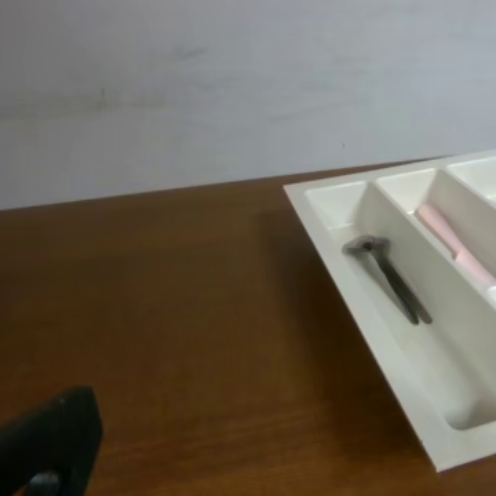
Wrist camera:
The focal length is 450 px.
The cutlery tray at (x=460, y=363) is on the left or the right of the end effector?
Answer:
Right
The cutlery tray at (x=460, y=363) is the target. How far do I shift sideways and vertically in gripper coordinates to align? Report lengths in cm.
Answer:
Right 10.4 cm, down 13.9 cm
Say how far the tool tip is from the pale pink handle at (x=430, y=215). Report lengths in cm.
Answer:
About 41.9 cm
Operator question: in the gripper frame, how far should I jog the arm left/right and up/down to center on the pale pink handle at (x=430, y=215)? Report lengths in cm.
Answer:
Right 12.6 cm, down 11.0 cm
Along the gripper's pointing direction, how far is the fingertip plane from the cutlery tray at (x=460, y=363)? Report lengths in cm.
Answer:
About 17.8 cm
